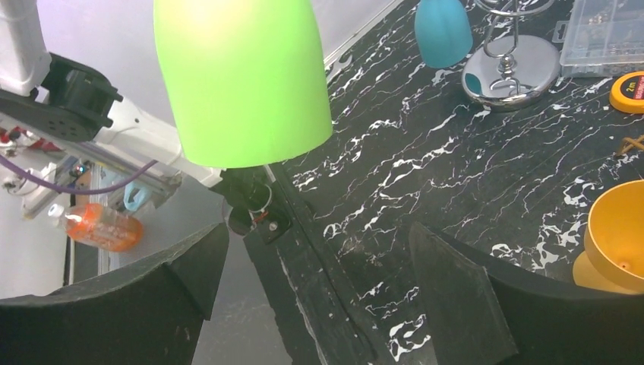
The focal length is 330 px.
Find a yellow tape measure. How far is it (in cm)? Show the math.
Position in the image: (626, 91)
Edges: (626, 74), (626, 112)
Span in the image = 112 − 74 = 38 px
True span ≈ 5.3 cm
Distance = focal length × true span / span in the image = 330 × 5.3 / 38 = 46.0 cm
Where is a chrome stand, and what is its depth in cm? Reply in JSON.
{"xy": [510, 71], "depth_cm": 53.1}
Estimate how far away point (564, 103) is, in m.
0.486
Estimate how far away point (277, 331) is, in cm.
55.4
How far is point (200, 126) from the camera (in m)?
0.146
